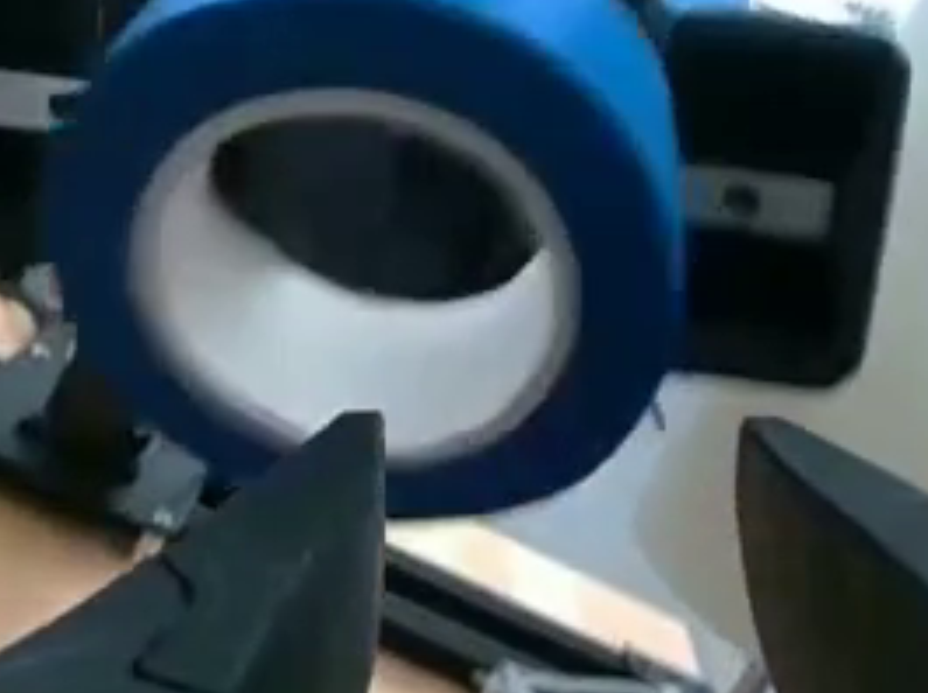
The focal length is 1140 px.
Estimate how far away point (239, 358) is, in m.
0.12
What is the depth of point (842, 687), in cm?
8.3
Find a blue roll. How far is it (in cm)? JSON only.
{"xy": [386, 8], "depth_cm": 9.7}
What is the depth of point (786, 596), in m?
0.09
